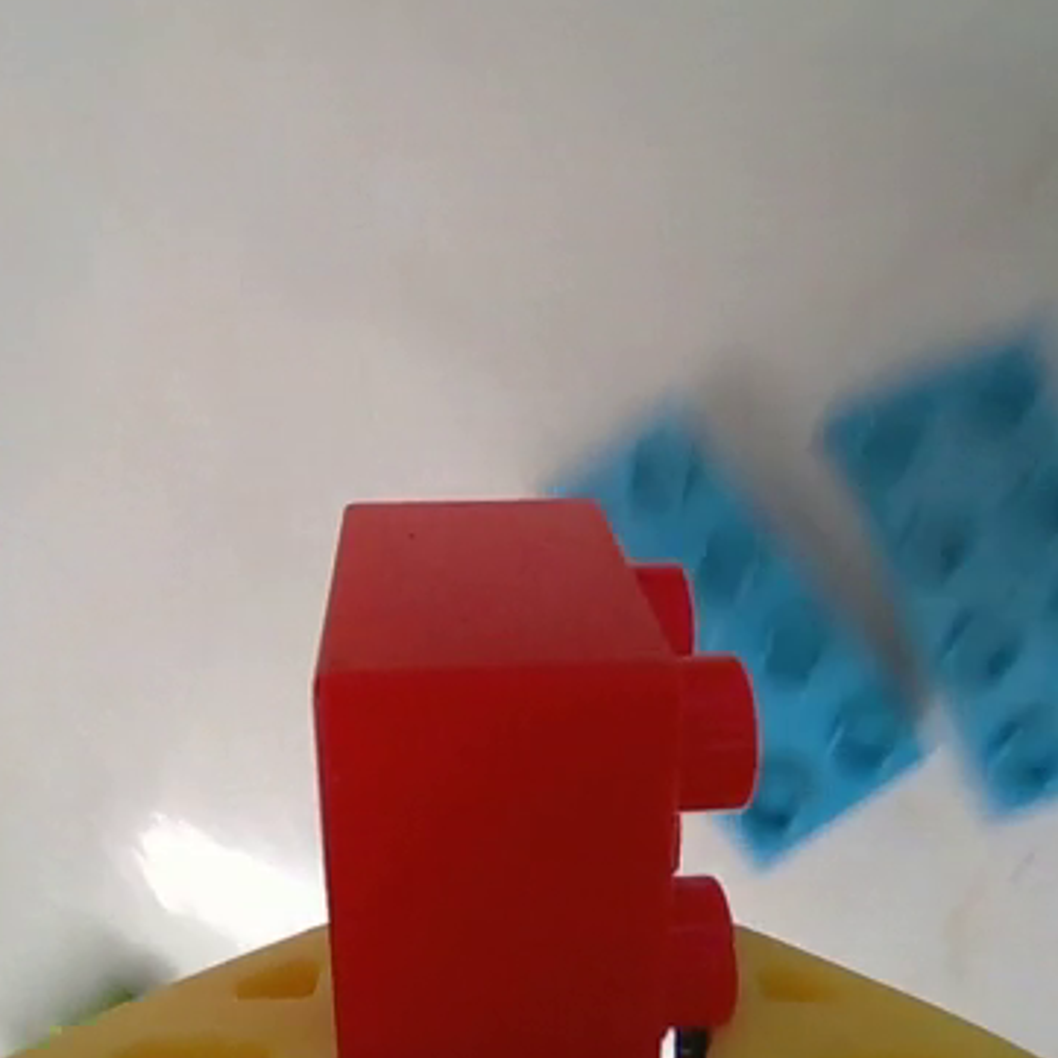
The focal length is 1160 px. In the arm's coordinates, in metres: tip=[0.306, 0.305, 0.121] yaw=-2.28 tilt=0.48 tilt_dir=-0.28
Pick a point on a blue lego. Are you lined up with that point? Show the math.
Blue lego: pixel (1050, 637)
Spot straight below the gripper: (529, 992)
Gap right in the image ≈ 0.057 m
Gap up in the image ≈ 0.024 m
Image right, in the arm's axes = (cos(yaw), sin(yaw)) = (cos(-2.28), sin(-2.28)) = (-0.651, -0.759)
Image up, in the arm's axes = (-sin(yaw), cos(yaw)) = (0.759, -0.651)
Move = gap right × image right + gap up × image up = 0.057 × (-0.651, -0.759) + 0.024 × (0.759, -0.651) = (-0.019, -0.059) m
Target = tip + move = (0.306, 0.305) + (-0.019, -0.059) = (0.287, 0.246) m
Distance to move = √((-0.019)² + (-0.059)²) = 0.062 m
Lined up (within 0.02 m)? 0.062 ≥ 0.02, so no
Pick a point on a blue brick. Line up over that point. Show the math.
Blue brick: pixel (833, 719)
Spot straight below the gripper: (529, 992)
Gap right in the image ≈ 0.028 m
Gap up in the image ≈ 0.011 m
Image right, in the arm's axes = (cos(yaw), sin(yaw)) = (cos(-2.28), sin(-2.28)) = (-0.651, -0.759)
Image up, in the arm's axes = (-sin(yaw), cos(yaw)) = (0.759, -0.651)
Move = gap right × image right + gap up × image up = 0.028 × (-0.651, -0.759) + 0.011 × (0.759, -0.651) = (-0.010, -0.028) m
Target = tip + move = (0.306, 0.305) + (-0.010, -0.028) = (0.296, 0.277) m
Distance to move = √((-0.010)² + (-0.028)²) = 0.030 m
Lined up before the move (within 0.02 m)? 0.030 ≥ 0.02, so no
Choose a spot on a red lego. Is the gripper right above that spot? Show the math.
Red lego: pixel (523, 725)
Spot straight below the gripper: (529, 992)
Gap right in the image ≈ 0.005 m
Gap up in the image ≈ 0.027 m
Image right, in the arm's axes = (cos(yaw), sin(yaw)) = (cos(-2.28), sin(-2.28)) = (-0.651, -0.759)
Image up, in the arm's axes = (-sin(yaw), cos(yaw)) = (0.759, -0.651)
Move = gap right × image right + gap up × image up = 0.005 × (-0.651, -0.759) + 0.027 × (0.759, -0.651) = (0.017, -0.021) m
Target = tip + move = (0.306, 0.305) + (0.017, -0.021) = (0.323, 0.284) m
Distance to move = √(0.017² + (-0.021)²) = 0.027 m
Lined up (within 0.02 m)? 0.027 ≥ 0.02, so no
